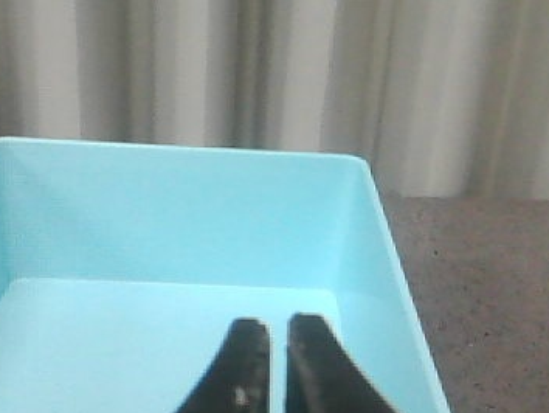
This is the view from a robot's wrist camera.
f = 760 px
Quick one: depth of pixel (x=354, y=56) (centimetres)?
The range from the camera to pixel (x=354, y=56) is 63.9 cm.

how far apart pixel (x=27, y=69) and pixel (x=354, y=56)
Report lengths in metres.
The 3D distance between pixel (x=27, y=69) and pixel (x=354, y=56) comes to 0.271 m.

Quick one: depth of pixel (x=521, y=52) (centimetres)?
In camera coordinates, pixel (x=521, y=52) has a depth of 67.4 cm.

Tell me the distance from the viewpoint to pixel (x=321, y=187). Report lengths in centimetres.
The depth of pixel (x=321, y=187) is 49.8 cm.

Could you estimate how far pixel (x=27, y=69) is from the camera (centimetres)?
Pixel (x=27, y=69) is at a depth of 63.0 cm.

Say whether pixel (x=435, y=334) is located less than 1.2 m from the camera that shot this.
yes

